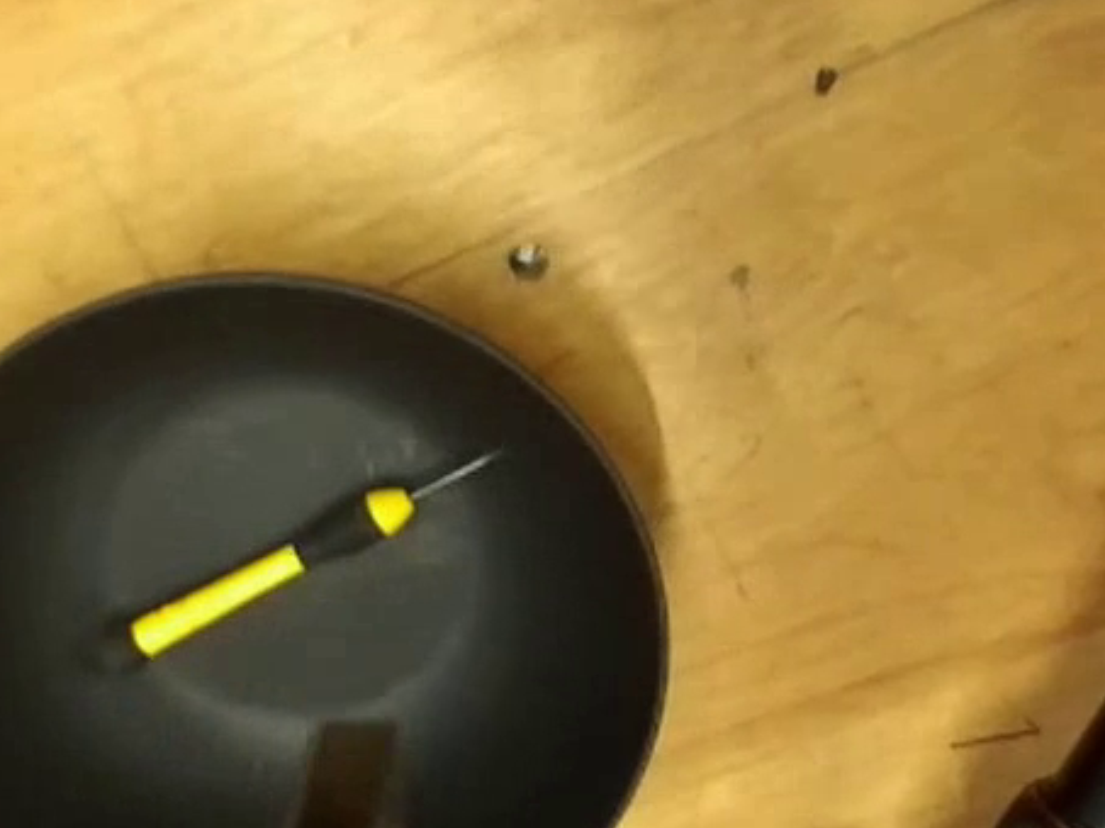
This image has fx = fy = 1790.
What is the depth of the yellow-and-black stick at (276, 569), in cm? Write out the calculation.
Actual size ≈ 10.1 cm
Edges: (133, 646), (496, 451)
Apparent size = sqrt((496 - 133)^2 + (646 - 451)^2) = 412 px
Distance from the camera = focal length * actual size / apparent size = 1790 * 10.1 / 412 = 43.9 cm
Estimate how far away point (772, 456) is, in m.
0.437
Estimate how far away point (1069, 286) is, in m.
0.419
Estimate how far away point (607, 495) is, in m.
0.383
